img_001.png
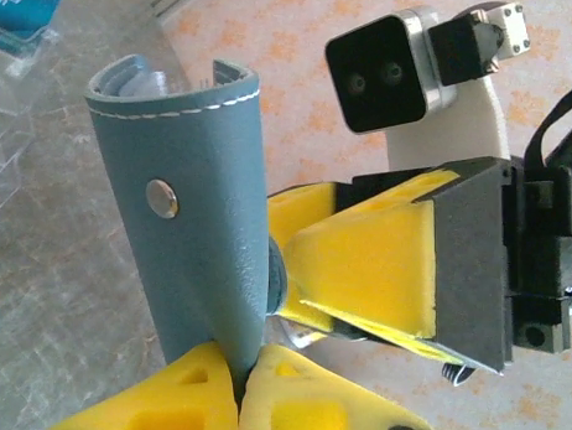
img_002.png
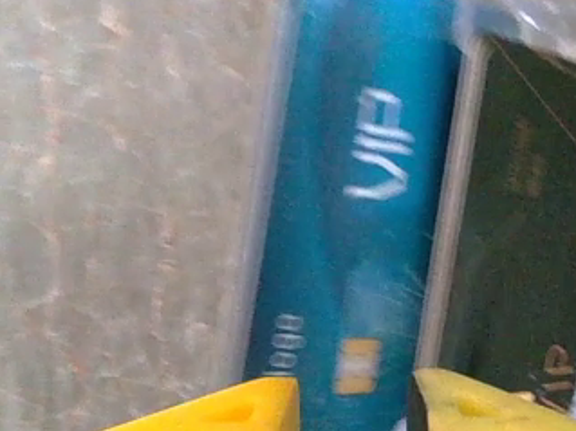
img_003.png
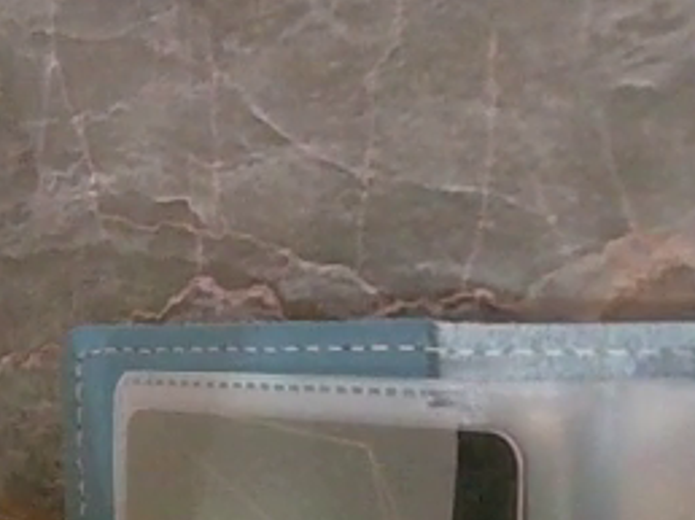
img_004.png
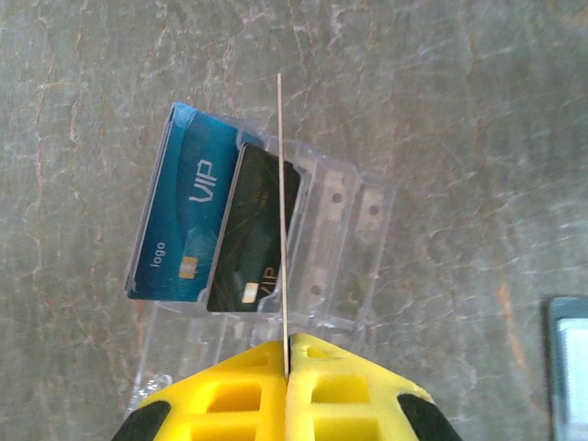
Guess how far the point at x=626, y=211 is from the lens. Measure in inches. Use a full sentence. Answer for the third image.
The point at x=626, y=211 is at a depth of 3.6 inches.
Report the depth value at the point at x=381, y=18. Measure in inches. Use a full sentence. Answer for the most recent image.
Relative to the camera, the point at x=381, y=18 sits at a depth of 10.5 inches.
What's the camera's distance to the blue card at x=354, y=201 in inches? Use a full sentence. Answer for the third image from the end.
The camera is separated from the blue card at x=354, y=201 by 5.3 inches.
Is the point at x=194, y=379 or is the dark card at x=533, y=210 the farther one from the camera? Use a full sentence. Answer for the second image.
Seen from the camera, of the point at x=194, y=379 and the dark card at x=533, y=210 the further one is the point at x=194, y=379.
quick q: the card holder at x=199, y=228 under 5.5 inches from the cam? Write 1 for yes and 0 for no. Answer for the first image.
1
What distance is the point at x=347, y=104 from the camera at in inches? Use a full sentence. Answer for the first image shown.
From the lens, the point at x=347, y=104 is about 8.2 inches away.
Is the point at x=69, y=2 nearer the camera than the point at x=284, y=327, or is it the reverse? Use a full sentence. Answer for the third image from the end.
The nearer to the camera, of the point at x=69, y=2 and the point at x=284, y=327, is the point at x=284, y=327.
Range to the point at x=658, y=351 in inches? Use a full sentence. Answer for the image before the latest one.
The point at x=658, y=351 appears at a camera distance of 3.4 inches.
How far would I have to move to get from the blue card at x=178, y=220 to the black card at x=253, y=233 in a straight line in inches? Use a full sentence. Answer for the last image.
The Euclidean distance from the blue card at x=178, y=220 to the black card at x=253, y=233 measures 1.5 inches.
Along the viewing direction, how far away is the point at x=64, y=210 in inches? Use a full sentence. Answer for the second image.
Looking through the camera, the point at x=64, y=210 is about 12.3 inches away.
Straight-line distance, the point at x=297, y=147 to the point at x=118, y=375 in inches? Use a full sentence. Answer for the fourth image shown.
The distance from the point at x=297, y=147 to the point at x=118, y=375 is 9.0 inches.
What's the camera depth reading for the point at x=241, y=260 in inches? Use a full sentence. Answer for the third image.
The point at x=241, y=260 sits 4.8 inches from the camera.
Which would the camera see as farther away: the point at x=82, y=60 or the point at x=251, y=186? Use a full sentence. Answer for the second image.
Depth comparison of the point at x=82, y=60 and the point at x=251, y=186: the farther is the point at x=82, y=60.
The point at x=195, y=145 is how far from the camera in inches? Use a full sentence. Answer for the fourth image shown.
Looking through the camera, the point at x=195, y=145 is about 6.8 inches away.
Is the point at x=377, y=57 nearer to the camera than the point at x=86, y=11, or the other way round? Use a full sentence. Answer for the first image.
Between the point at x=86, y=11 and the point at x=377, y=57, the lens is nearest to the point at x=377, y=57.
